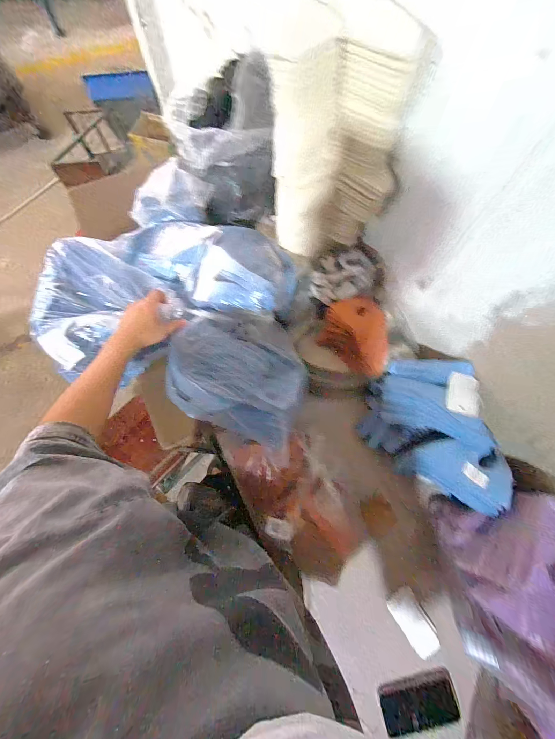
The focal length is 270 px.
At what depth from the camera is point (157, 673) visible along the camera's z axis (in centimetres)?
17.0

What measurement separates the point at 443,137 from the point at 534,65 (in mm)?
124

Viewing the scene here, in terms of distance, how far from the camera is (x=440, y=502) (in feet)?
2.056

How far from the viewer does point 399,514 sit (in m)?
0.651

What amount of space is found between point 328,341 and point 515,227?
0.398 meters

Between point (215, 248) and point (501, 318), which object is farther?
point (215, 248)

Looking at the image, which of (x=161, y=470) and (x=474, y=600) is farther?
(x=161, y=470)

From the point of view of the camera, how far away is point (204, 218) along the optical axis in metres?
0.768

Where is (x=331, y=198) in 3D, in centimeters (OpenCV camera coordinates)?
(11.6, -37.1, 57.8)

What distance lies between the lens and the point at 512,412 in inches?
21.07

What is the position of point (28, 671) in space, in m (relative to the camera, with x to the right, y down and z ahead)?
(-0.118, 0.144, 0.126)

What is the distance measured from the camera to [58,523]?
0.208 meters

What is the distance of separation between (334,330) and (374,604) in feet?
2.115

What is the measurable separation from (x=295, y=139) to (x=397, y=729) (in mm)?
1147

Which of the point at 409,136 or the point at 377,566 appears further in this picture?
the point at 377,566

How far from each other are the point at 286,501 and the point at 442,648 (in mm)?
466

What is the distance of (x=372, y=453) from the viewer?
681mm

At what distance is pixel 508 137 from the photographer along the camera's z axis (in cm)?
36.2

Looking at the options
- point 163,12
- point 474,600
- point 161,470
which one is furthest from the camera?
point 163,12

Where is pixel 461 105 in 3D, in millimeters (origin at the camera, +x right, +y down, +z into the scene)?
(280, -401, 404)

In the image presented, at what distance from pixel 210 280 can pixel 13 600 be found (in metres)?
0.532

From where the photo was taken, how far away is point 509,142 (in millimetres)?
361

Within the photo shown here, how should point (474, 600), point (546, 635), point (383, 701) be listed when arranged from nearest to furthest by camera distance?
point (546, 635), point (474, 600), point (383, 701)
